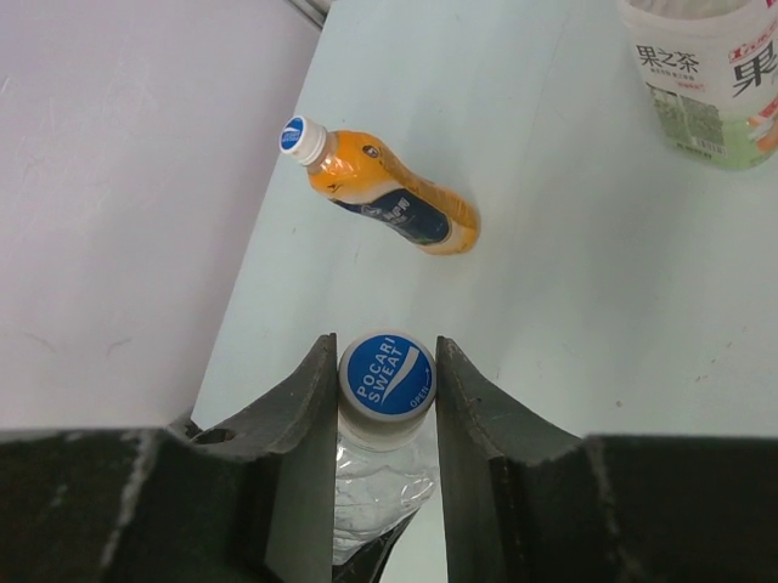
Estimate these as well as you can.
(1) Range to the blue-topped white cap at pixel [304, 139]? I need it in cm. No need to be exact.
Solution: 33 cm from the camera.
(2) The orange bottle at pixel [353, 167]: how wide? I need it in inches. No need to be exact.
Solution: About 2 in.
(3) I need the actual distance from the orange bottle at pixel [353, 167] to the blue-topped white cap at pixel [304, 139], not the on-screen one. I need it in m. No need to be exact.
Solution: Looks like 0.04 m.
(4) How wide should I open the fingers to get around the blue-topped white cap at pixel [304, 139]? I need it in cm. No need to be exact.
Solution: Maybe 3 cm.
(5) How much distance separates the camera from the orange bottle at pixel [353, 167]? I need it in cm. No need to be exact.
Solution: Maybe 35 cm.
